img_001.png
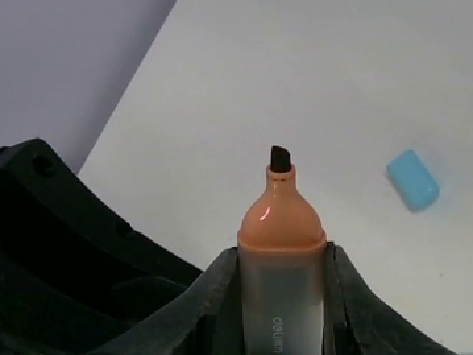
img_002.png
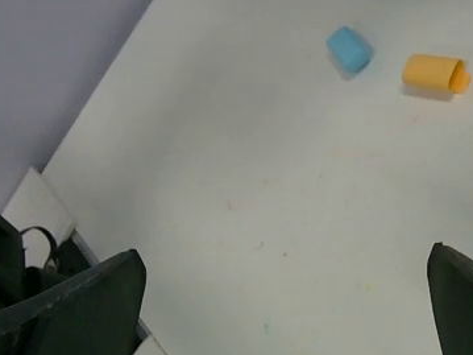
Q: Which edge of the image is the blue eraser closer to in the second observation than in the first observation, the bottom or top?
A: top
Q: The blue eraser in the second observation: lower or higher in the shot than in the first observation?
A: higher
